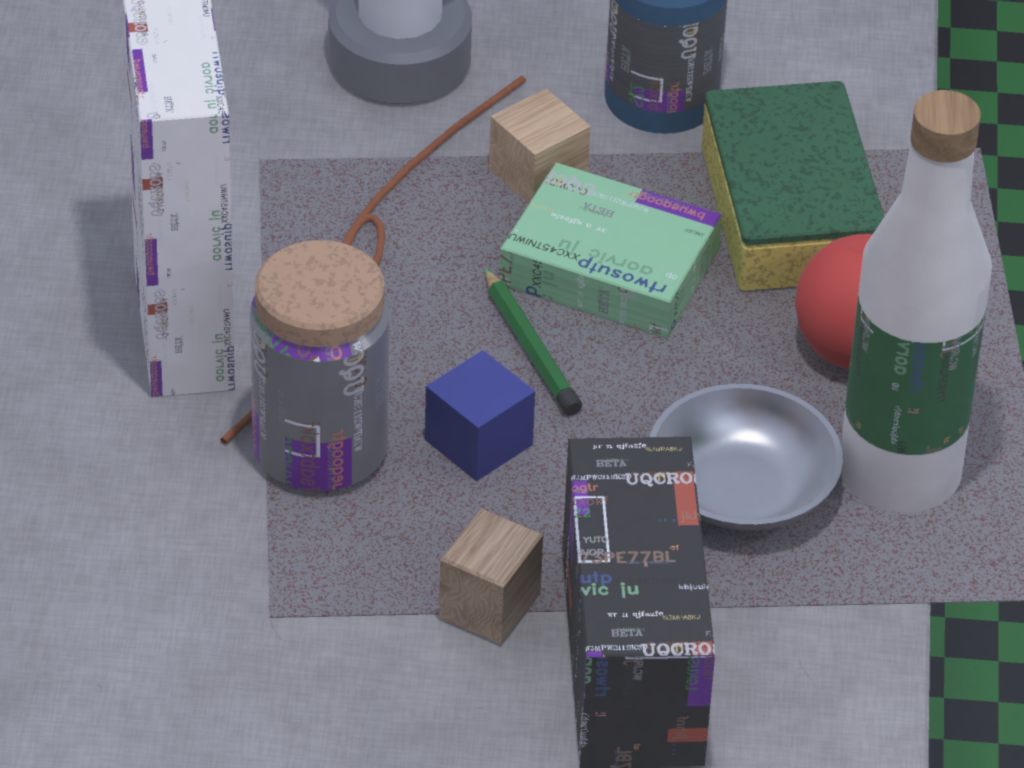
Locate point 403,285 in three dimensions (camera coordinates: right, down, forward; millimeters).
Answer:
(-55, -50, 2224)

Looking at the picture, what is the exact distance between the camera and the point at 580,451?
2.037 metres

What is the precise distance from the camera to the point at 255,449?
2125 millimetres

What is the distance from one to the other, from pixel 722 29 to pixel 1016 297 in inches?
49.49

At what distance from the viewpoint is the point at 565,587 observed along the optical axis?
6.820 feet

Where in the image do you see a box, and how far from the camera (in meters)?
(180, 194), 2.071 meters

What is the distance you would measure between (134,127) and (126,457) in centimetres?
16.3

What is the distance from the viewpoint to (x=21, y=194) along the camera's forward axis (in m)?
2.264

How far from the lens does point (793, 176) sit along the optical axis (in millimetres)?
2233

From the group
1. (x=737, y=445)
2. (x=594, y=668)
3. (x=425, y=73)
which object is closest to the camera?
(x=594, y=668)

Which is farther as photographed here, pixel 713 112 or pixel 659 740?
pixel 713 112

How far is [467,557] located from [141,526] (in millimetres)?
170

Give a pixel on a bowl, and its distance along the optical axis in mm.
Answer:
(755, 454), 2142 mm

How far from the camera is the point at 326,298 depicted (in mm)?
2053

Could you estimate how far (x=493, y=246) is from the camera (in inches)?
88.43

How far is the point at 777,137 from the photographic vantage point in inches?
88.72

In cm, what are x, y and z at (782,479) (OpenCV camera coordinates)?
(13.1, 4.6, 213.1)

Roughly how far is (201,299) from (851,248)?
0.319 meters

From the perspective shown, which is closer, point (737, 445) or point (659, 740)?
point (659, 740)
